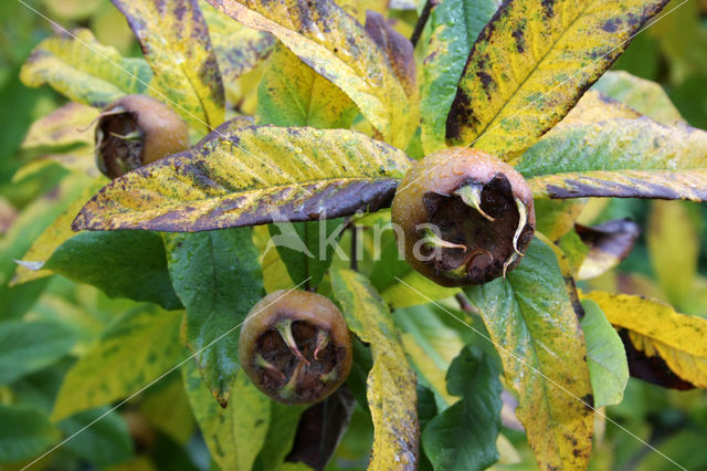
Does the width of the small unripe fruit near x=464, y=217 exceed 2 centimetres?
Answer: Yep.
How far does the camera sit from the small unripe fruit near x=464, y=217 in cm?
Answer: 26.8 centimetres.
